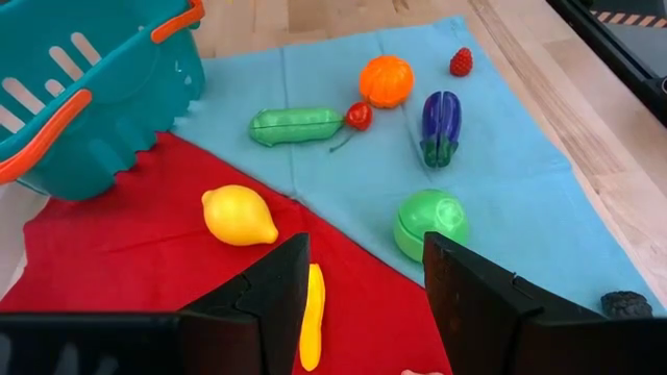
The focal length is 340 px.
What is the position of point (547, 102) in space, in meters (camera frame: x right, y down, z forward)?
(0.201, -0.085, 0.319)

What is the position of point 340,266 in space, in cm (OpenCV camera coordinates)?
(0.3, 5.3, 23.7)

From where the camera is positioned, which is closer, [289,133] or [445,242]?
[445,242]

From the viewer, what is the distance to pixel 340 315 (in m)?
0.218

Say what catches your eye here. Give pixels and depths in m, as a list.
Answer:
- pea pod (295, 126): 0.298 m
- small red berry (462, 63): 0.337 m
- lemon (240, 215): 0.238 m
- orange pumpkin (386, 80): 0.311 m
- purple eggplant (440, 115): 0.281 m
- green pear (431, 221): 0.213 m

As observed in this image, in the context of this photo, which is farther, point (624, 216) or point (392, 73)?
point (392, 73)

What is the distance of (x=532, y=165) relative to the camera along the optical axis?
0.276 meters

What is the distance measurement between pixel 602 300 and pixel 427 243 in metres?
0.183

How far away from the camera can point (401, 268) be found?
23.1 cm

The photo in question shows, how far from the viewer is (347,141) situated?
310 mm

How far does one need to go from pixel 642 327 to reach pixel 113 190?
1.143 feet

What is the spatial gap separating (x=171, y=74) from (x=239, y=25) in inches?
7.14

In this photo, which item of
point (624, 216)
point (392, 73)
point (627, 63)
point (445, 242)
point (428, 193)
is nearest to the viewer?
point (445, 242)

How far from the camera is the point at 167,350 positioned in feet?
0.115

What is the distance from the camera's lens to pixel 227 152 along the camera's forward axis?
1.022 ft

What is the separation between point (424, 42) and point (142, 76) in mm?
291

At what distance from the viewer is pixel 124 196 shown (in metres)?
0.292

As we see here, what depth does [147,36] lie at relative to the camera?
26.3 cm
